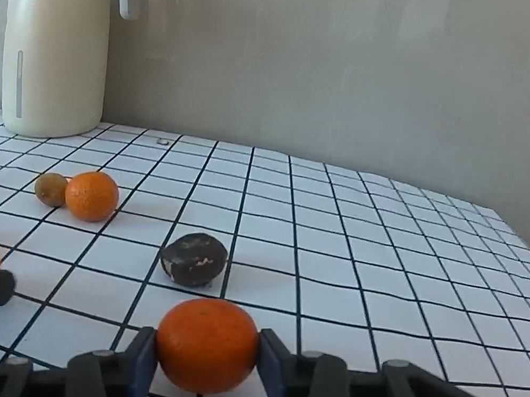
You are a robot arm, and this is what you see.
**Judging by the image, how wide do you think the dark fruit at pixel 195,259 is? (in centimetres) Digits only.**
3.7

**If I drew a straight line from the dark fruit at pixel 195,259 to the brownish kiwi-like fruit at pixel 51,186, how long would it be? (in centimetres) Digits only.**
14.1

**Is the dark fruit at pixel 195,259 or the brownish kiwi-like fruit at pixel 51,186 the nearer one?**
dark fruit

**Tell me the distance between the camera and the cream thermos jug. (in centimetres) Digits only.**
37.1

